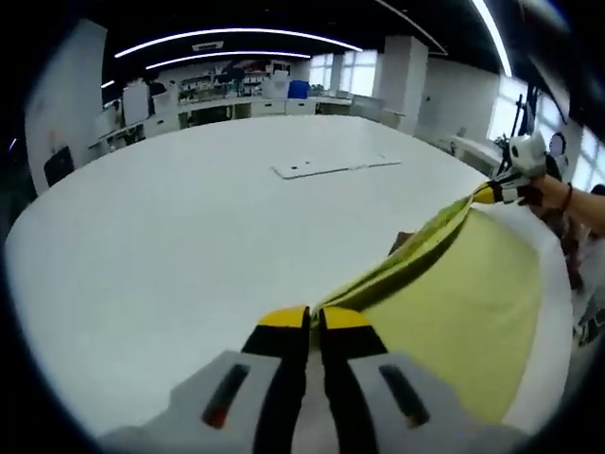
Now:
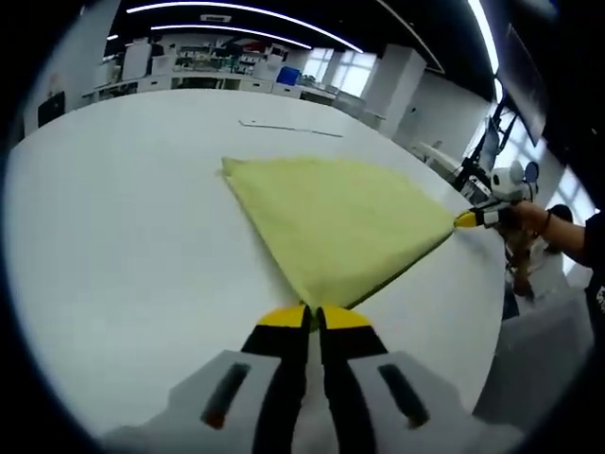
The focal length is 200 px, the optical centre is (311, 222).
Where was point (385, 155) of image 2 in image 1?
[447, 176]
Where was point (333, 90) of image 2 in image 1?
[343, 94]
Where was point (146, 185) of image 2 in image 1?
[178, 359]
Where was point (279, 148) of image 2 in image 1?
[351, 218]
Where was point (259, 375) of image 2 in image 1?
on the gripper
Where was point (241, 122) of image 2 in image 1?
[278, 173]
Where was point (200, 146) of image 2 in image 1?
[235, 243]
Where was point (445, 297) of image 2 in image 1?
out of view
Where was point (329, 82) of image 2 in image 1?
[337, 87]
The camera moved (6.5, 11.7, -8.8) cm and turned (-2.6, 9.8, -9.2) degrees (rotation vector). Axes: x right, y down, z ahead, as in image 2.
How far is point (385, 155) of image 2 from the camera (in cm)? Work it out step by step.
In image 1: (447, 176)
Lens distortion: too large to triangulate
Depth ~ 55.0 cm
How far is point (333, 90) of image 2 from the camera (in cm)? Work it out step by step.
In image 1: (343, 94)
Lens distortion: too large to triangulate
Depth ~ 435.3 cm
